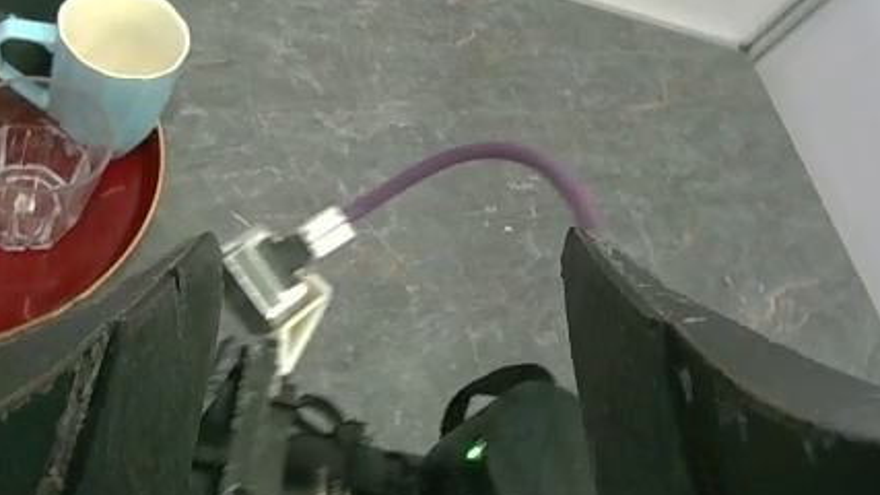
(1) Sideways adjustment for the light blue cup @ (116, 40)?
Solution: Left: 18.0 centimeters.
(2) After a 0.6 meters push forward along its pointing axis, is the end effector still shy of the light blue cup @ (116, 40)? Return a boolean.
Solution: False
